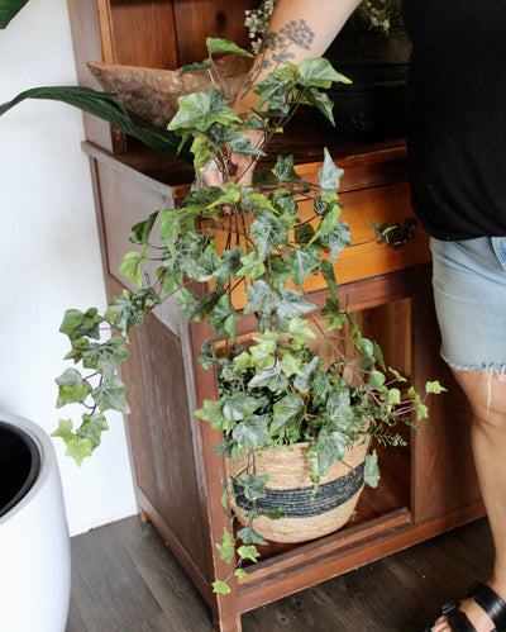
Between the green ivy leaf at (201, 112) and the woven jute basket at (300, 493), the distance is 83 centimeters.
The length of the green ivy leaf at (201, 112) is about 8 centimeters.
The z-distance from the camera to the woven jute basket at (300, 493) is 201 centimeters.
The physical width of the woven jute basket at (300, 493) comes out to 25 centimeters.
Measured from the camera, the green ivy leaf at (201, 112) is 146 centimeters away.
